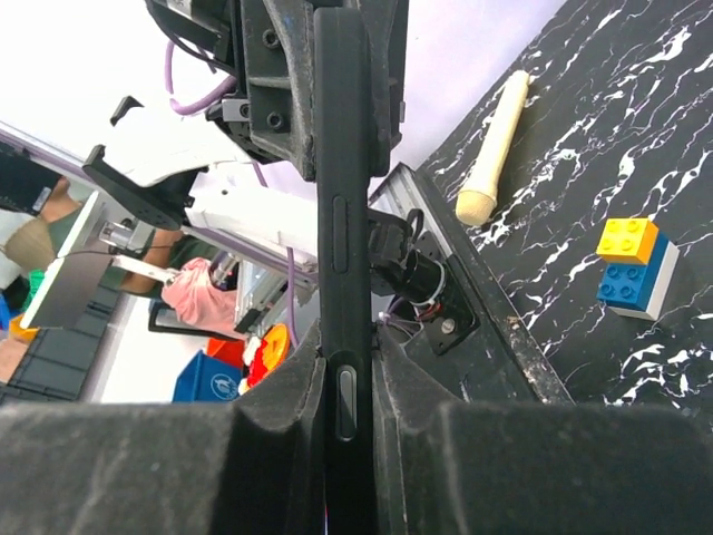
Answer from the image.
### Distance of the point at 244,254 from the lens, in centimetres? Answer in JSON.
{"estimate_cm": 82.9}

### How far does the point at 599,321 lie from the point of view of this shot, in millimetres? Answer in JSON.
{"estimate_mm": 389}

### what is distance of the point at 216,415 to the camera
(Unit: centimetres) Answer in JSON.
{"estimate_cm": 3.5}

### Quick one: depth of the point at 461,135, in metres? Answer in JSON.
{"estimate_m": 0.695}

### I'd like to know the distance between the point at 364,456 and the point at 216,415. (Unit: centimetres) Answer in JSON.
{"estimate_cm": 7.3}

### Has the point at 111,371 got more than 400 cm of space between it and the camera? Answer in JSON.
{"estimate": false}

